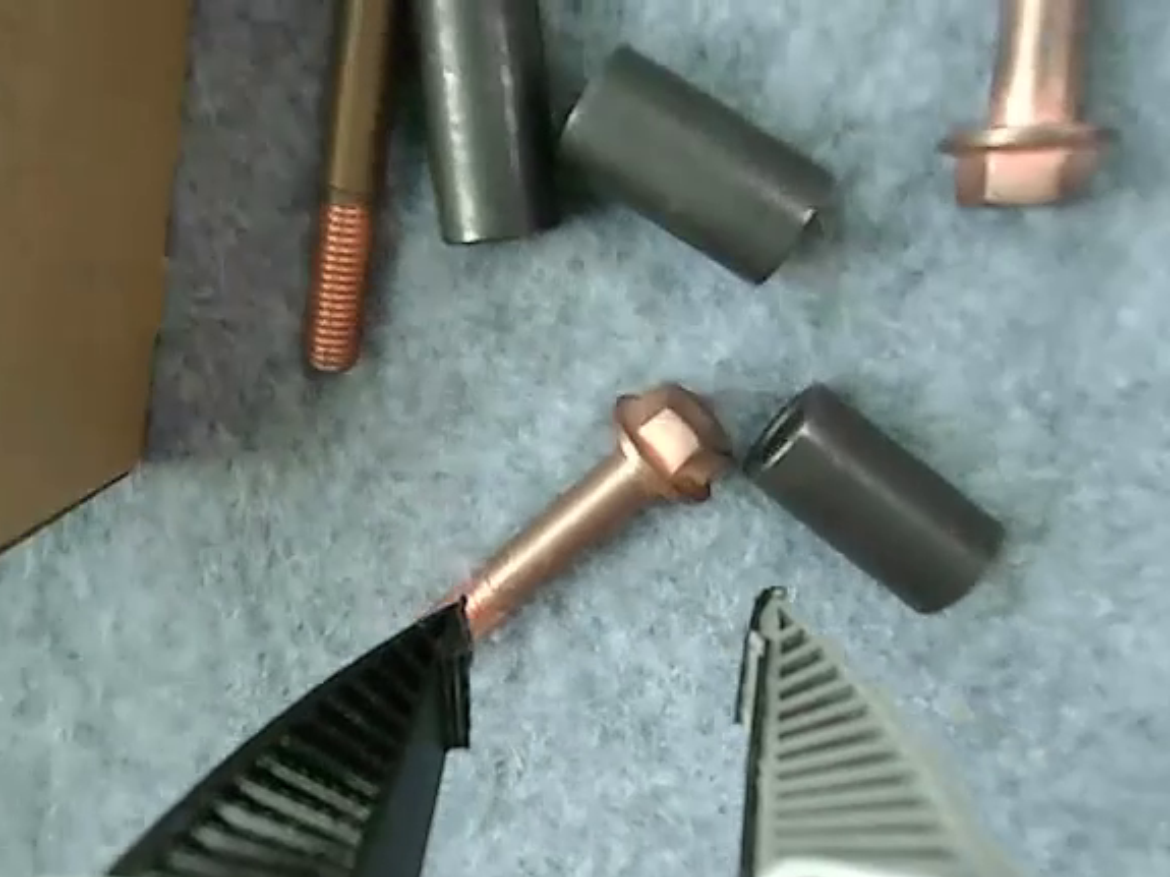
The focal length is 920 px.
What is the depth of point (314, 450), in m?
0.163
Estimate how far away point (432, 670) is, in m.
0.118
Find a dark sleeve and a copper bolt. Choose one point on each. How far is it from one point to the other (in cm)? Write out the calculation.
Dark sleeve: at (875, 501), depth ≈ 12.9 cm
Copper bolt: at (580, 517), depth ≈ 14.5 cm
Difference across the image ≈ 4.0 cm
Depth difference = 14.5 − 12.9 = 1.6 cm
Distance = √(difference across the image² + depth difference²) = √(4.0² + 1.6²) = 4.3 cm
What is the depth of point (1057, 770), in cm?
15.3
